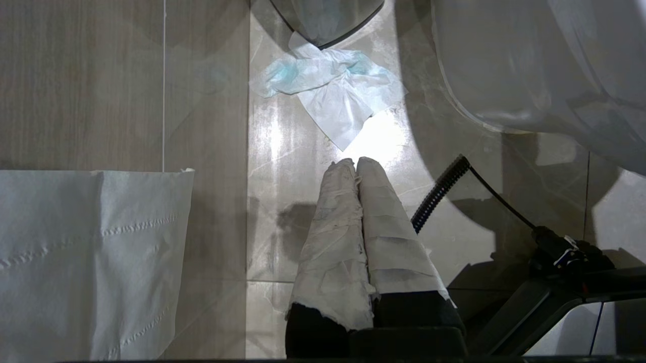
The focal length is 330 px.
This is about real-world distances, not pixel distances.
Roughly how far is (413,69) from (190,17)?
1.272 ft

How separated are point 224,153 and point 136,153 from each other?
20.7 cm

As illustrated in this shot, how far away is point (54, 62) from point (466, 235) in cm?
61.2

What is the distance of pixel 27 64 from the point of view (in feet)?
0.61

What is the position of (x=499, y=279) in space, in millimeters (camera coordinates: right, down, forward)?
(329, 172, 600)

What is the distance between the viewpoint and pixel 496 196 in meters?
0.59

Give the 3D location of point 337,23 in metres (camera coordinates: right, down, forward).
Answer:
(0.023, -0.264, 0.519)

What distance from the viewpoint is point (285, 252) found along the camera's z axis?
2.004 feet

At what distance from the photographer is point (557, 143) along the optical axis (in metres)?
0.58

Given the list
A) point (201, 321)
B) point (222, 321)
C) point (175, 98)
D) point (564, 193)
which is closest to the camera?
point (175, 98)

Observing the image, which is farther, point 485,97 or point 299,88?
point 299,88

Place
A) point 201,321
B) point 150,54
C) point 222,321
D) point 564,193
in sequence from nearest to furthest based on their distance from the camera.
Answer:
1. point 150,54
2. point 201,321
3. point 222,321
4. point 564,193

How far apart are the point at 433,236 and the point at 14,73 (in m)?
0.59

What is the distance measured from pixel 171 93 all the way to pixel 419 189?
435 mm

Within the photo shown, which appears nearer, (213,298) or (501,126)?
(213,298)

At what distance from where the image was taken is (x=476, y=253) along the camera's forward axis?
60.0cm

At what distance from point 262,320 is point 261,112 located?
0.40 metres

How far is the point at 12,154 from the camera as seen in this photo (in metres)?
0.18

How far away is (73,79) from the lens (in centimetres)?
22.0

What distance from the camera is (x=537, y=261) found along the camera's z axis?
46.7 cm

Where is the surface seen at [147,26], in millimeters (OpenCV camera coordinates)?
(-164, -150, 298)

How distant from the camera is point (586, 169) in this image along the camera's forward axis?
1.905ft

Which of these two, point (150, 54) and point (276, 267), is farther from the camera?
point (276, 267)
